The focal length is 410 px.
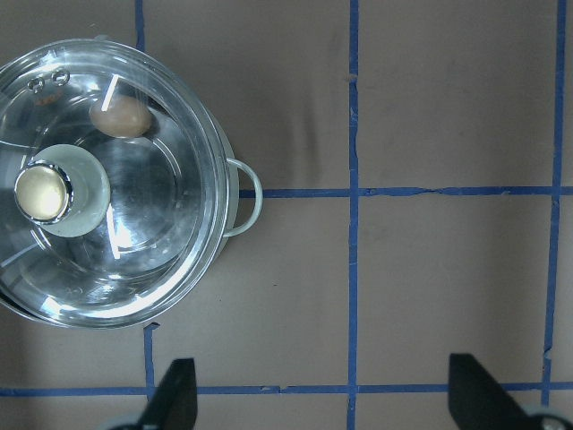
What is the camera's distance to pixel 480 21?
0.466 metres

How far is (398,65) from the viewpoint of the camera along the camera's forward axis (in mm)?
470

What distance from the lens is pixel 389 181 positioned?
0.480 m

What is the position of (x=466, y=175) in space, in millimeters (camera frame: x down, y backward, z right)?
(-43, -479, 203)

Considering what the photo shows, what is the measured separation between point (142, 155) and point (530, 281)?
18.26 inches

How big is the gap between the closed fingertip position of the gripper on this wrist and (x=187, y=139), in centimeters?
25.3

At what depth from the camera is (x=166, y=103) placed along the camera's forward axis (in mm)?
354

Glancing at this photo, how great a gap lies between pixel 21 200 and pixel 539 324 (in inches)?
21.50

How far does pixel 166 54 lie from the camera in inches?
18.42

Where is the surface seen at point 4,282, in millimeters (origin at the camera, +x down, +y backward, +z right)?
(61, -359, -250)

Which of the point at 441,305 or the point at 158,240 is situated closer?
the point at 158,240

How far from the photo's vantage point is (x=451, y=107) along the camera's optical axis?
473 millimetres

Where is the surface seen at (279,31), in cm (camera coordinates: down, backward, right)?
(-20.4, -46.7, -1.4)

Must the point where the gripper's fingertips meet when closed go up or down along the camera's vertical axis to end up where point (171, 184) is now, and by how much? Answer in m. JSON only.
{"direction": "up", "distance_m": 0.089}

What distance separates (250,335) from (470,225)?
0.291 metres

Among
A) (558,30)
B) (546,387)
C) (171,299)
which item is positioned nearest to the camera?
(171,299)

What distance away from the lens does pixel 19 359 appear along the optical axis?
19.53 inches

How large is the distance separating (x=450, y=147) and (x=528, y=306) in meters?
0.213

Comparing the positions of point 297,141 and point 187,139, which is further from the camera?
point 297,141

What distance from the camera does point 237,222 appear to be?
48.1cm

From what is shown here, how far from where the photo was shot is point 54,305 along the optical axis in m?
0.370

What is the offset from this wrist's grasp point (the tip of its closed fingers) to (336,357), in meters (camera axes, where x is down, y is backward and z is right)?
(0.115, -0.337, 0.042)

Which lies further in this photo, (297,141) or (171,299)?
(297,141)

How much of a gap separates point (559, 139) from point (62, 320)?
0.554 meters

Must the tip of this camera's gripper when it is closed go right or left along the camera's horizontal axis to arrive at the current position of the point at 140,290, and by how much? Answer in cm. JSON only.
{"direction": "left", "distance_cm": 14.6}

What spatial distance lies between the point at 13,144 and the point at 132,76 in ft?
0.459

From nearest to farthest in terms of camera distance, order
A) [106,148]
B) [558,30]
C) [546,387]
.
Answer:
1. [106,148]
2. [558,30]
3. [546,387]
